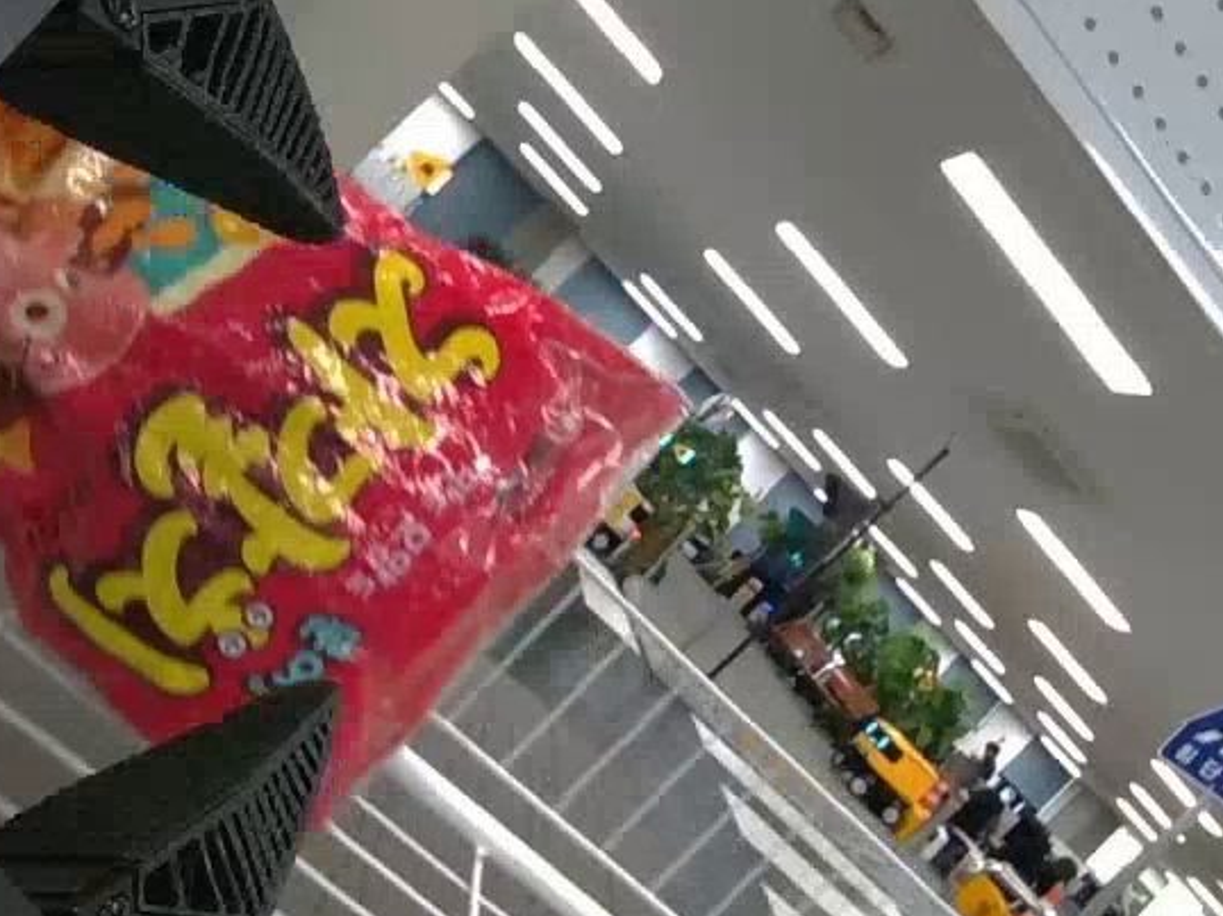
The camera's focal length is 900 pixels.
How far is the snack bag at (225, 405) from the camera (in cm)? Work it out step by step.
Physical span: about 13.9 cm
Edge pixels: (49, 644), (374, 206)
Span in pixels = sqrt((374 - 49)^2 + (644 - 206)^2) = 545 px
Depth = focal length * physical span / span in pixels = 900 * 13.9 / 545 = 23.0 cm
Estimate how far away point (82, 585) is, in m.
0.215
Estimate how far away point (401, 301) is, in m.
0.235
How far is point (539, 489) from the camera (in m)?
0.253
